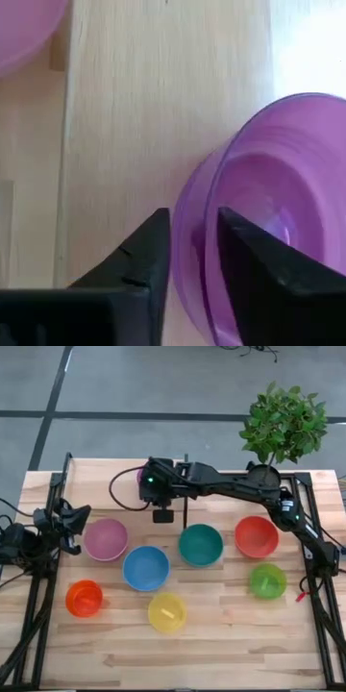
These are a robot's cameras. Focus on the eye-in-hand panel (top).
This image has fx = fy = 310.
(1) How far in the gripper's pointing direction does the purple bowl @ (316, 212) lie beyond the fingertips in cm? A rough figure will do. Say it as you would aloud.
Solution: three centimetres
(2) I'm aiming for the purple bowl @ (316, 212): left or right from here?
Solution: right
